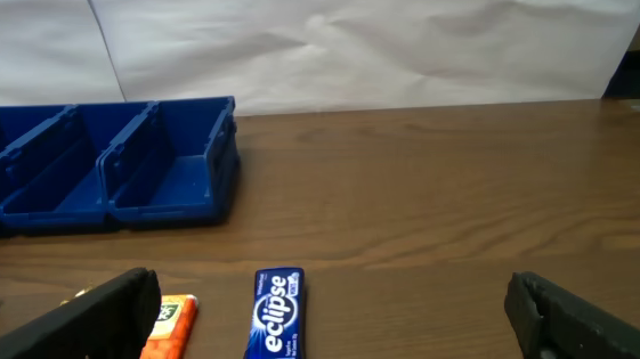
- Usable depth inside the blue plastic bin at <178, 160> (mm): 79
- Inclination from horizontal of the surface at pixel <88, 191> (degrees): 1
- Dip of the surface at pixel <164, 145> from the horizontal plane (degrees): 88
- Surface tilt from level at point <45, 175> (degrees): 88
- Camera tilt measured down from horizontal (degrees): 34
